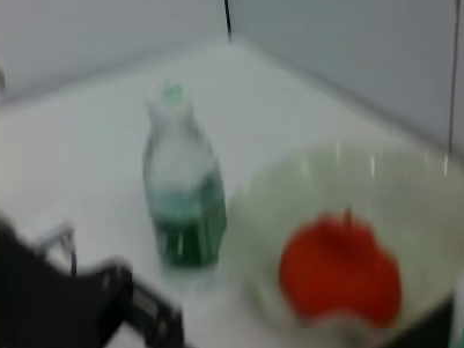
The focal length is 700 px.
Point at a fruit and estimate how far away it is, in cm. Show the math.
Pixel: (341, 269)
Edge pixels: (281, 259), (400, 274)
Size in pixels = √((400 − 281)² + (274 − 259)²) = 120 px
Physical size ≈ 8.4 cm
Depth = focal length × physical size ÷ size in pixels = 700 × 8.4 ÷ 120 = 49.0 cm
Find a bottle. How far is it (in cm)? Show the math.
Pixel: (181, 191)
Edge pixels: (146, 193), (222, 179)
Size in pixels = √((222 − 146)² + (193 − 179)²) = 77 px
Physical size ≈ 5.8 cm
Depth = focal length × physical size ÷ size in pixels = 700 × 5.8 ÷ 77 = 52.7 cm
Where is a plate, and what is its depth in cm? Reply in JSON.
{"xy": [437, 204], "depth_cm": 57.8}
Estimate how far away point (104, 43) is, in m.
0.93
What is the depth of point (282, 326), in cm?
52.1
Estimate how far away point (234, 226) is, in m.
0.55
